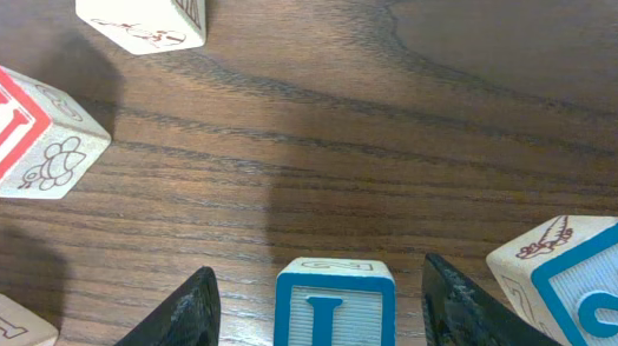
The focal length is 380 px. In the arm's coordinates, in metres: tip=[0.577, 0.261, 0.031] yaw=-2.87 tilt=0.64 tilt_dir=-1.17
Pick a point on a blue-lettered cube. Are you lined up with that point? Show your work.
Blue-lettered cube: pixel (334, 332)
Going straight down, the gripper lands at: (307, 295)
Error right in the image ≈ 0.007 m
Error up in the image ≈ -0.006 m
Image right, in the arm's axes = (cos(yaw), sin(yaw)) = (cos(-2.87), sin(-2.87)) = (-0.963, -0.268)
Image up, in the arm's axes = (-sin(yaw), cos(yaw)) = (0.268, -0.963)
Move = error right · image right + error up · image up = 0.007 · (-0.963, -0.268) + (-0.006) · (0.268, -0.963) = (-0.008, 0.004) m
Goal = tip + move = (0.577, 0.261) + (-0.008, 0.004) = (0.569, 0.265) m
Length of the move = √((-0.008)² + 0.004²) = 0.009 m
Lined up (within 0.02 m)? 0.009 < 0.02, so yes
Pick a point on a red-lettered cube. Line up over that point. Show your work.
Red-lettered cube: pixel (20, 139)
Going straight down, the gripper lands at: (307, 295)
Error right in the image ≈ -0.085 m
Error up in the image ≈ 0.040 m
Image right, in the arm's axes = (cos(yaw), sin(yaw)) = (cos(-2.87), sin(-2.87)) = (-0.963, -0.268)
Image up, in the arm's axes = (-sin(yaw), cos(yaw)) = (0.268, -0.963)
Move = error right · image right + error up · image up = -0.085 · (-0.963, -0.268) + 0.040 · (0.268, -0.963) = (0.093, -0.016) m
Goal = tip + move = (0.577, 0.261) + (0.093, -0.016) = (0.670, 0.245) m
Length of the move = √(0.093² + (-0.016)²) = 0.094 m
Lined up already (within 0.02 m)? 0.094 ≥ 0.02, so no
